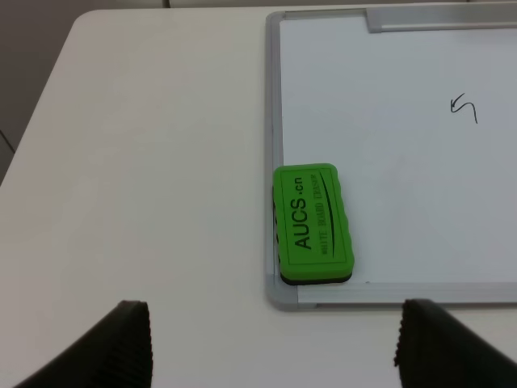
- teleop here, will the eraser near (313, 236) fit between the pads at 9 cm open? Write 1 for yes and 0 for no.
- 1
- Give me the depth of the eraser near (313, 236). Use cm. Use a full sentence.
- From the lens, the eraser near (313, 236) is about 39.0 cm away.
